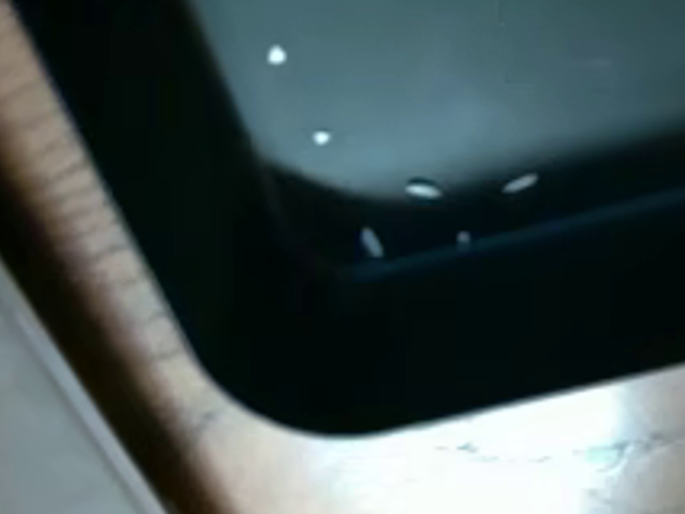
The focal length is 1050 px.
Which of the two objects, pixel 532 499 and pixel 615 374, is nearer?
pixel 615 374

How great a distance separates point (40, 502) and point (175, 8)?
0.411 feet

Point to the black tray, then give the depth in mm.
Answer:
[541, 72], 186 mm

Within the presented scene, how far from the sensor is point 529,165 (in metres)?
0.20

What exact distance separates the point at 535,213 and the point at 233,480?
0.10 meters

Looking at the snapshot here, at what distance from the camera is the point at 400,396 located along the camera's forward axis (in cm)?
18.1

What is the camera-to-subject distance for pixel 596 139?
19.1cm

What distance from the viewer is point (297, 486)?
24.6 cm

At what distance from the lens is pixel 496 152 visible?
0.639 ft

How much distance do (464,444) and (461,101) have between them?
0.08m

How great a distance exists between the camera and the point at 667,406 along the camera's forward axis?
223 mm

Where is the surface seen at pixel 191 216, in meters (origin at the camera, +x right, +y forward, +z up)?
(-0.024, 0.181, 0.007)

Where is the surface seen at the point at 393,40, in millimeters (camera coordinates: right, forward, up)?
(10, 187, 38)

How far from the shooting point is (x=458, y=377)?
0.18 meters

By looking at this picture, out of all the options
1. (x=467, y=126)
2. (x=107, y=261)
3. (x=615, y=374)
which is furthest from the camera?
(x=107, y=261)

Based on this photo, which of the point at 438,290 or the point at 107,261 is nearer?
the point at 438,290

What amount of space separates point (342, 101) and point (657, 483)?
116mm

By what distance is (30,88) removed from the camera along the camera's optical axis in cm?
20.4
